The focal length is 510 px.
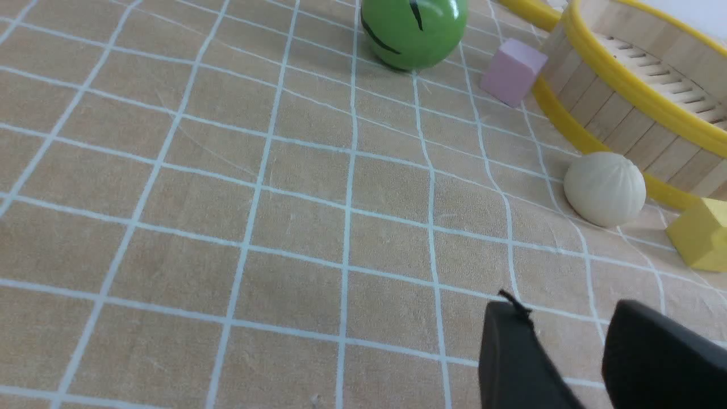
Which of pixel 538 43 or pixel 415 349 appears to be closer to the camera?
pixel 415 349

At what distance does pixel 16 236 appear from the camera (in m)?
0.198

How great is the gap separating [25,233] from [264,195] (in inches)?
4.00

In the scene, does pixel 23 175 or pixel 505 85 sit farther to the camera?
pixel 505 85

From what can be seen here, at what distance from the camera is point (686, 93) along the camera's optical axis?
1.634 feet

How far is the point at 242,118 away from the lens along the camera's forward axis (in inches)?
11.39

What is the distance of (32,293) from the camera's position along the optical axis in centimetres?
18.7

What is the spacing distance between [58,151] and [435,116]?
23.4 cm

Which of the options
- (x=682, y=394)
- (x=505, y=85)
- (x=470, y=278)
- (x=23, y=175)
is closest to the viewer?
(x=682, y=394)

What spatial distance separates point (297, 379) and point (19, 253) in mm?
116

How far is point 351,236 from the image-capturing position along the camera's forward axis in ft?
0.857

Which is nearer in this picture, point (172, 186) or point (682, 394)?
point (682, 394)

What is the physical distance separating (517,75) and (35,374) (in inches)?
14.09

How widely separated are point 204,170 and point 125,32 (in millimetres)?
113

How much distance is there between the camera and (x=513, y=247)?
0.300 m

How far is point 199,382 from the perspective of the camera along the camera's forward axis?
18.9 cm

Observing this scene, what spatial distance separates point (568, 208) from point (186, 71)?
25.8 centimetres

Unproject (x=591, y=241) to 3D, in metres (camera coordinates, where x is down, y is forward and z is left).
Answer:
(0.020, 0.329, -0.144)

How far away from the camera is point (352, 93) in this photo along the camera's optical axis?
34.6 centimetres

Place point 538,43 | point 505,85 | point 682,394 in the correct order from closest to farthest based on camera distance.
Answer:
point 682,394 → point 505,85 → point 538,43

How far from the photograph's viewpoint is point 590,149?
0.400 meters

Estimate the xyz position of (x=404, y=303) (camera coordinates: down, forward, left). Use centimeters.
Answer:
(4.4, 24.6, -1.9)

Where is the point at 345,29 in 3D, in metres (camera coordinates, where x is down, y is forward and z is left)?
(-0.140, 0.398, 0.016)
